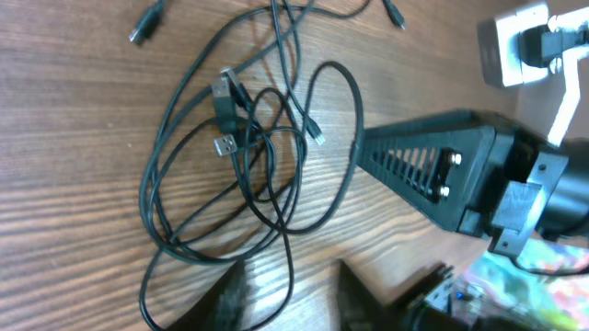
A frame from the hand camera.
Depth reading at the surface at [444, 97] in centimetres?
45.5
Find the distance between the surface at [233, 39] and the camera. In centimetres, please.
21.5
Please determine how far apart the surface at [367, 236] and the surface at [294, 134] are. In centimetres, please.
17.2
